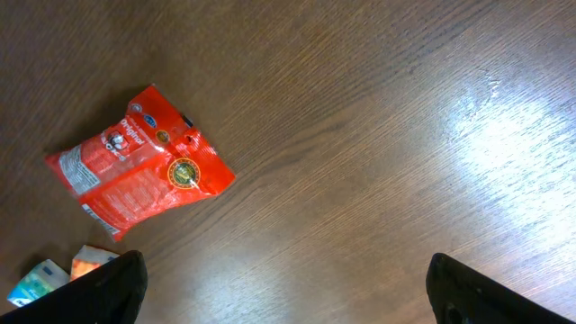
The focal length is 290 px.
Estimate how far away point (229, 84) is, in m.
0.255
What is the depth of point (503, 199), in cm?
27.2
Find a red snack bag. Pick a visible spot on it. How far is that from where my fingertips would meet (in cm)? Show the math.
Where the fingertips would meet: pixel (284, 268), depth: about 9.5 cm
Red snack bag: pixel (139, 171), depth: about 25.7 cm
Ahead = object depth - fingertip depth = 25.7 - 9.5 = 16.2 cm
Right of the fingertips: about -12.8 cm
Down from the fingertips: about -2.6 cm
Total distance = sqrt(ahead^2 + right^2 + down^2) = sqrt(16.2^2 + (-12.8)^2 + (-2.6)^2) = 20.8 cm
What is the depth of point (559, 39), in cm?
21.7
